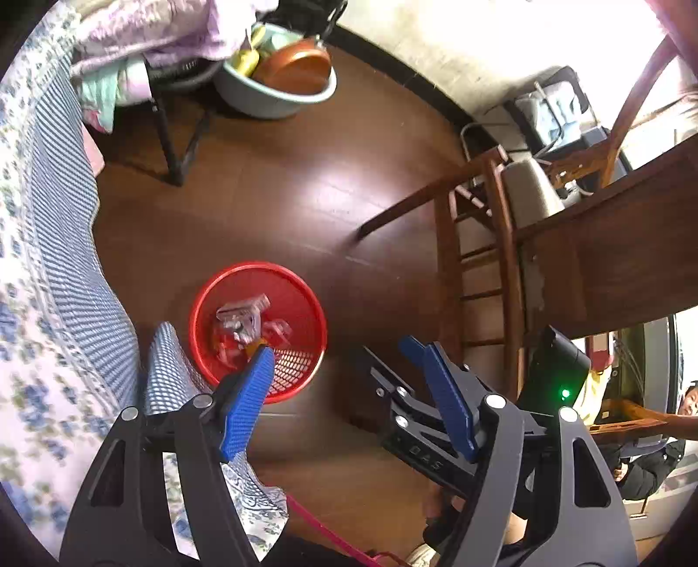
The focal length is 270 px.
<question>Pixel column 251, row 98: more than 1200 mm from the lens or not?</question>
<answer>No.</answer>
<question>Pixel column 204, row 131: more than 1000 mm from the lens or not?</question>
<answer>No.</answer>
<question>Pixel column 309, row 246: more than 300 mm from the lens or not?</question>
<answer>Yes.</answer>
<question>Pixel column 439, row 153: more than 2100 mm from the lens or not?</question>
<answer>No.</answer>
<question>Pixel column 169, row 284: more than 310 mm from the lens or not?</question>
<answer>Yes.</answer>
